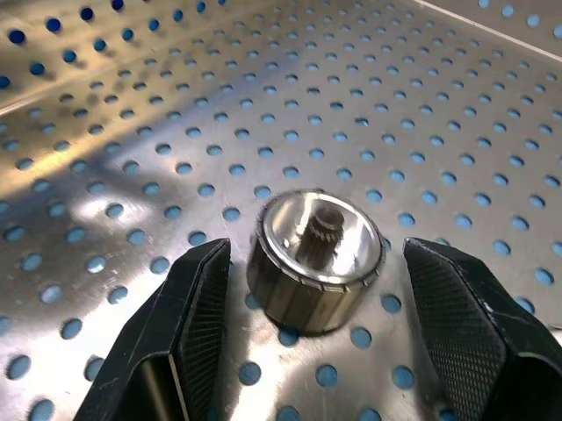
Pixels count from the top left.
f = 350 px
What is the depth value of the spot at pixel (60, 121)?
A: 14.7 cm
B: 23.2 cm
A

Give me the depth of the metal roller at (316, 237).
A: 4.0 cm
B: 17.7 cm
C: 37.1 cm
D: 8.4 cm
D

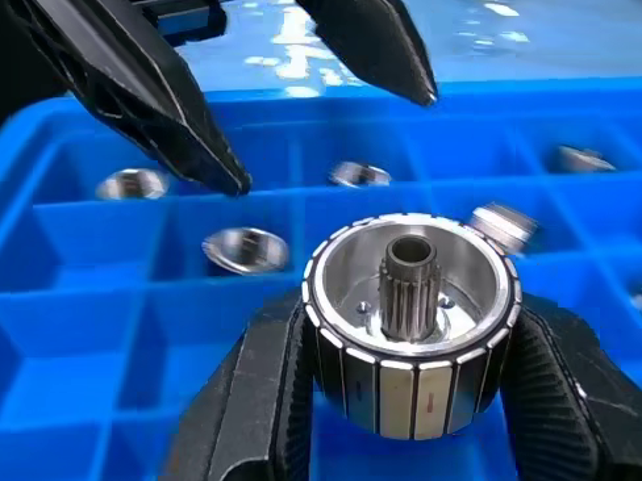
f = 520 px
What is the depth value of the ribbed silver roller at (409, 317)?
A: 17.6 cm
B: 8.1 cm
B

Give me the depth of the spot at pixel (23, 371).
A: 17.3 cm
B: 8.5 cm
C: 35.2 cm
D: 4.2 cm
A

